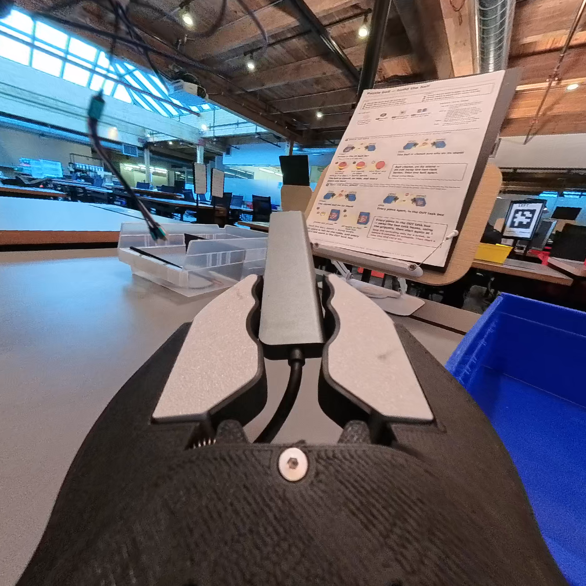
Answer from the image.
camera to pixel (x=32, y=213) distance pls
33.1 inches

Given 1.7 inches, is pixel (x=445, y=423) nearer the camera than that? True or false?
false

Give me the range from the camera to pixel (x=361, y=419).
2.6 inches

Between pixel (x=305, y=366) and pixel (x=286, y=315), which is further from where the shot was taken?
pixel (x=305, y=366)

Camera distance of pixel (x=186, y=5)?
137.9 inches

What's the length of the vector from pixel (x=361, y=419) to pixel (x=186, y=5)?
220.2 inches

